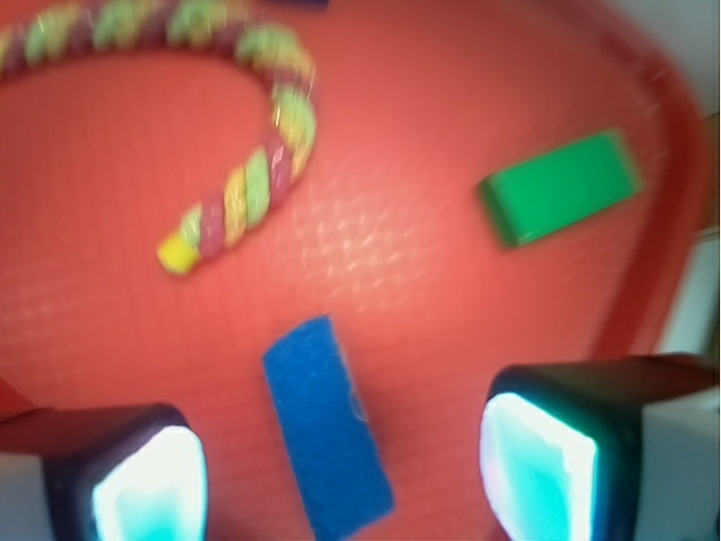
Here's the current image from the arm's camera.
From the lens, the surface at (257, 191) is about 12 centimeters away.
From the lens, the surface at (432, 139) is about 15 centimeters away.
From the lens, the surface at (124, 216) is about 13 centimeters away.
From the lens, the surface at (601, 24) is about 16 centimeters away.
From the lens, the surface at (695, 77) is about 16 centimeters away.
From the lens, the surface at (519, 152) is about 15 centimeters away.
